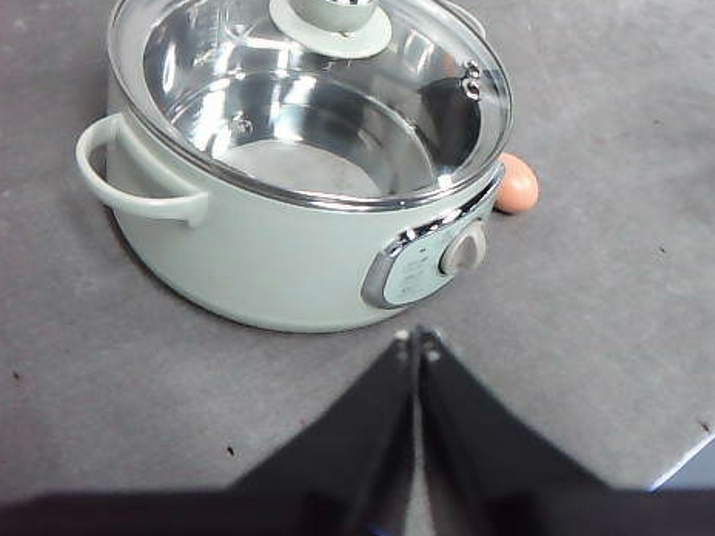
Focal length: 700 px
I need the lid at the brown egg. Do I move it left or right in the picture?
right
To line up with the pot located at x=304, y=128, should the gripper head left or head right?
left
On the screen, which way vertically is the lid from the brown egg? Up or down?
up
